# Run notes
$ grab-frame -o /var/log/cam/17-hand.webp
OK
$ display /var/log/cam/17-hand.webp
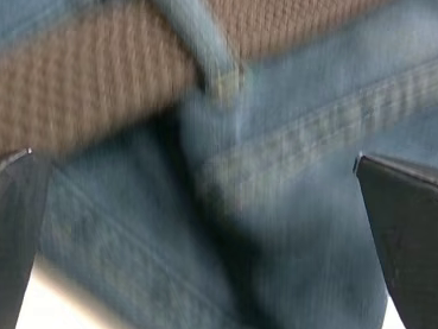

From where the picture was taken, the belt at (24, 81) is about 9.9cm away.
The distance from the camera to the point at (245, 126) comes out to 11.8cm.
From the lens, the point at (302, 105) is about 12.9cm away.
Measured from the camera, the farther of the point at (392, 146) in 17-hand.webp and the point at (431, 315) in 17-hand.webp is the point at (392, 146) in 17-hand.webp.
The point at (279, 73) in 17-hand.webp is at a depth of 13.1cm.
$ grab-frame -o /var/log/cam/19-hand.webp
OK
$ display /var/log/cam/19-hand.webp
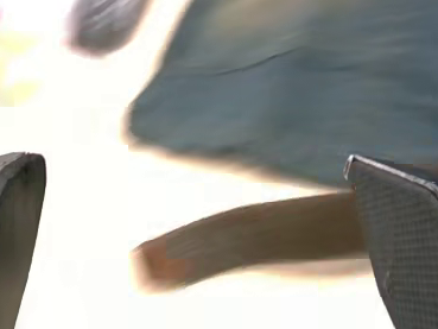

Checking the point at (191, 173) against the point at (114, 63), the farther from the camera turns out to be the point at (114, 63).
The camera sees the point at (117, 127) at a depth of 47.9cm.
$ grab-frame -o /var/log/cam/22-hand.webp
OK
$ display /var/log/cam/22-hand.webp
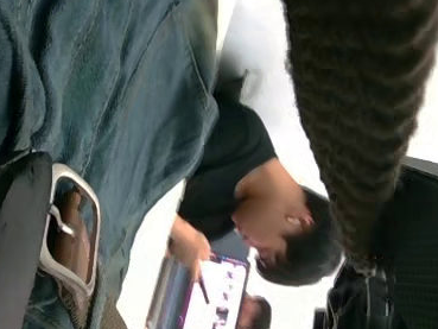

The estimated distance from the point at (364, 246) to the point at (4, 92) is 7.4cm.
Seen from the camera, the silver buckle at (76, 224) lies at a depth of 13.4cm.
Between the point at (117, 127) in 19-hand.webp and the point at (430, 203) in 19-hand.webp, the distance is 42.7cm.
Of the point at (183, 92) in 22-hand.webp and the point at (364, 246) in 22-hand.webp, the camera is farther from the point at (183, 92) in 22-hand.webp.
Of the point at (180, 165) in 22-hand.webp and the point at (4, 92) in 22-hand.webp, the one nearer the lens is the point at (4, 92) in 22-hand.webp.
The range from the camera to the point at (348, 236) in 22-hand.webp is 8.4cm.
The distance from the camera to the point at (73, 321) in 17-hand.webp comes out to 10.8cm.
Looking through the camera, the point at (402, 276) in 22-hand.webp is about 8.5cm away.
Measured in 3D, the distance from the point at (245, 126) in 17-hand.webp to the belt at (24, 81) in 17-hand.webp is 5.3cm.
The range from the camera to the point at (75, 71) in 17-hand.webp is 10.5cm.
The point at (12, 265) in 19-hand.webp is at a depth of 7.3cm.
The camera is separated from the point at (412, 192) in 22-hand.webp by 8.0cm.
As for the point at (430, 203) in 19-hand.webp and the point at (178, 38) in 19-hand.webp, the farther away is the point at (178, 38) in 19-hand.webp.
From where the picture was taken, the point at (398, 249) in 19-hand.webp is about 8.7cm away.
